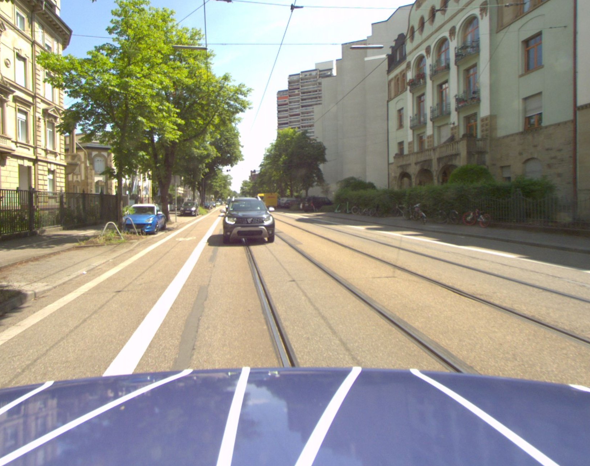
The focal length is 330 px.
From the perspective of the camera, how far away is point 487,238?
13664mm

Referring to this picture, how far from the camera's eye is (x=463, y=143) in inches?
923

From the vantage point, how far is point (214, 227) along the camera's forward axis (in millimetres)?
18923

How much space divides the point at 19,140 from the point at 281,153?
1891 inches

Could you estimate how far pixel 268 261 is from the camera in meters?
8.82

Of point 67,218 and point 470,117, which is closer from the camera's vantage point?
point 67,218

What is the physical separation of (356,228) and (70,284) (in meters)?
14.6

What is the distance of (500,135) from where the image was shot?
75.8 feet

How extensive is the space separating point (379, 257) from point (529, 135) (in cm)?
1732

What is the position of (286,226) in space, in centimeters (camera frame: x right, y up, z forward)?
(-67, 39, 1920)

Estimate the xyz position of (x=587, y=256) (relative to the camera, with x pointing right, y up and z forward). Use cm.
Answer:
(750, -53, 1000)

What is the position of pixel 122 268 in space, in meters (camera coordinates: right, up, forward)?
(-4.58, -0.95, 8.13)

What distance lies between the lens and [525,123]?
70.7 feet

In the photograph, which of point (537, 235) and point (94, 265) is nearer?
point (94, 265)

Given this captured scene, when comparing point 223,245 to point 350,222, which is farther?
point 350,222

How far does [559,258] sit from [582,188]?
11511mm

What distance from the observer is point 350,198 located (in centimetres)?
3270

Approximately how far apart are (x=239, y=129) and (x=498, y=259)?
41.3 metres

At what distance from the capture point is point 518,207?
16.5m

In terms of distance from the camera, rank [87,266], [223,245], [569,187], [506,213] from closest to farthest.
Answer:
[87,266] < [223,245] < [506,213] < [569,187]

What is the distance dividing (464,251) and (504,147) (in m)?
15.7

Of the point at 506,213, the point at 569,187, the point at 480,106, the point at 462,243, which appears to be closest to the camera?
the point at 462,243

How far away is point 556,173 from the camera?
19.9 metres
